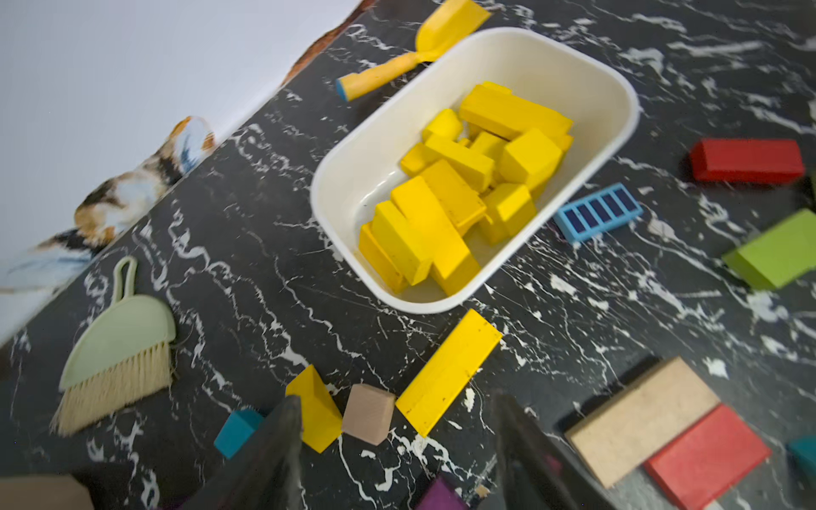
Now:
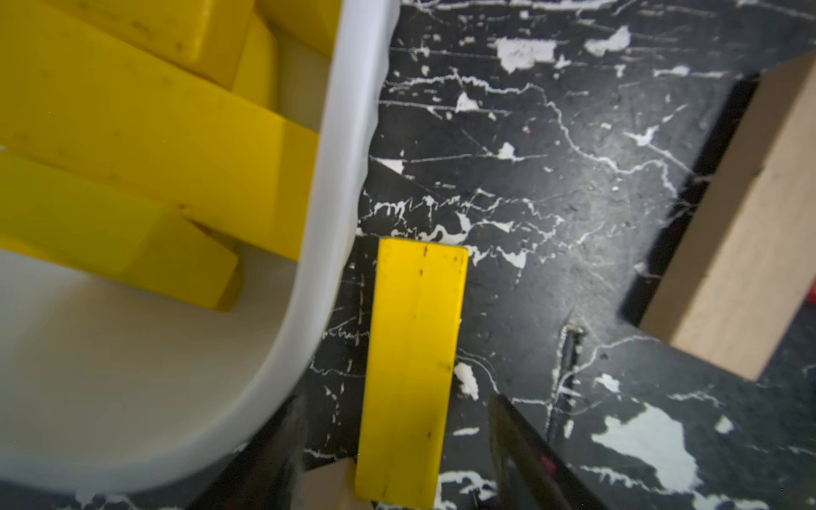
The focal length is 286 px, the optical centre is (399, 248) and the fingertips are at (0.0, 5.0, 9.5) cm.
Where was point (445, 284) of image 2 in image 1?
[485, 342]
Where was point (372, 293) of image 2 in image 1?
[452, 328]
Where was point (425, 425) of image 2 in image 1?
[444, 394]
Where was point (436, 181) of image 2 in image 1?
[502, 306]
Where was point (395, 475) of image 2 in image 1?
[418, 407]
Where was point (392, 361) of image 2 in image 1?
[445, 357]
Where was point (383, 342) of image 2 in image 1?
[447, 347]
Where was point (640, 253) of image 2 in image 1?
[579, 398]
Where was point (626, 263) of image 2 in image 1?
[570, 398]
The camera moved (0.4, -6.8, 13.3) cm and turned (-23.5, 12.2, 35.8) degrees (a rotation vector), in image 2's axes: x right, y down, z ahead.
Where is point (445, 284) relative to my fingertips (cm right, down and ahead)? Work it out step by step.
In image 1: (485, 342)
Lens distortion: small
Without the rotation = (485, 342) rotated by (23.5, -12.2, -35.8) degrees = (425, 181)
Parallax in y = 181 − 284 = -103 px
Pixels from centre = 181 − 248 = -67 px
Depth = (focal length × move down − pixels from centre × move ahead) / parallax = (286 × (-6.8) − (-67) × 13.3) / (-103) = (-1944.8 − (-891.1)) / (-103) = -1053.7 / (-103) = 10.2 cm
Right of the camera = (x − centre x) × depth / focal length = (445 − 399) × 10.2 / 286 = 1.6 cm
Down from the camera = (y − centre y) × depth / focal length = (284 − 248) × 10.2 / 286 = 1.3 cm
Offset = (right, down, depth) − fingertips = (1.6, 1.3, 10.2) − (0.0, 5.0, 9.5) = (1.6, -3.7, 0.7) cm
Between the fingers? no
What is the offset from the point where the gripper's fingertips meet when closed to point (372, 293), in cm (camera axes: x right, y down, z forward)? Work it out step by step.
In image 1: (452, 328)
Lens distortion: small
Without the rotation = (452, 328) rotated by (23.5, -12.2, -35.8) degrees = (393, 189)
Parallax in y = 189 − 293 = -104 px
Pixels from centre = 189 − 248 = -59 px
Depth = (focal length × move down − pixels from centre × move ahead) / parallax = (286 × (-6.8) − (-59) × 13.3) / (-104) = (-1944.8 − (-784.7)) / (-104) = -1160.1 / (-104) = 11.2 cm
Right of the camera ≈ -1.1 cm
Down from the camera ≈ 1.6 cm
Offset = (right, down, depth) − fingertips = (-1.1, 1.6, 11.2) − (0.0, 5.0, 9.5) = (-1.1, -3.4, 1.7) cm
Between the fingers? no
